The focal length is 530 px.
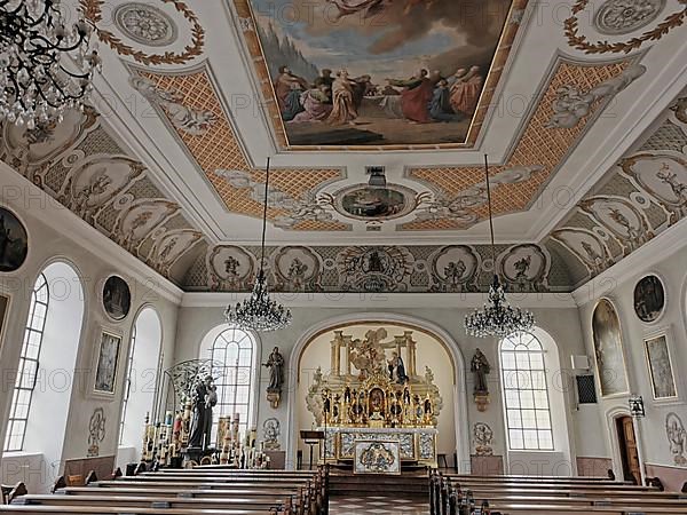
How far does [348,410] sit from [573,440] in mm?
6766

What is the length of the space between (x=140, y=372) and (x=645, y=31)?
1244 centimetres

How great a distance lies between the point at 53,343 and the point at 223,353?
5.75 m

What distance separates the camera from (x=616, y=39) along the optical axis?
6656mm

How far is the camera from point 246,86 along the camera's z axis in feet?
25.3

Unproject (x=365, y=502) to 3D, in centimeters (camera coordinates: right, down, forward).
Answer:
(52, 567, 1224)

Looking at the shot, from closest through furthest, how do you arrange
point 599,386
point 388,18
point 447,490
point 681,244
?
point 388,18 → point 447,490 → point 681,244 → point 599,386

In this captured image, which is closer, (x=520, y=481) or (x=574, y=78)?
(x=574, y=78)

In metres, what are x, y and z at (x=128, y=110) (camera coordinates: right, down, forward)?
(-3.27, -2.24, 8.09)

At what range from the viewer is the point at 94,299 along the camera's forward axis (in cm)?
1037

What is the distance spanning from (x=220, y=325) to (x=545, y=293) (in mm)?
9078

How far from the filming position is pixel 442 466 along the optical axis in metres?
18.1

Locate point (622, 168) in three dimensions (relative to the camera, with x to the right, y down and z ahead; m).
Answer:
(4.99, -1.59, 9.50)

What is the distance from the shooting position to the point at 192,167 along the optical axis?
10109mm

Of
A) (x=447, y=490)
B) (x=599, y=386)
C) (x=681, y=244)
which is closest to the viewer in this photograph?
(x=447, y=490)

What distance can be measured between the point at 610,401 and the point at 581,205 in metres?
4.97

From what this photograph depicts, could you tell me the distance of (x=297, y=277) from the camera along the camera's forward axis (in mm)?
15078

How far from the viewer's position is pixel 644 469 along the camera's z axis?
11.1 meters

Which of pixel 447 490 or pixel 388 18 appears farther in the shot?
pixel 447 490

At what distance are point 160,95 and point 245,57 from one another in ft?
5.29

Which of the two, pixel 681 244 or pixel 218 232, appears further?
pixel 218 232

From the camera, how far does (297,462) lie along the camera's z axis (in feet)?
49.2

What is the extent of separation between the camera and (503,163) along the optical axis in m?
10.0
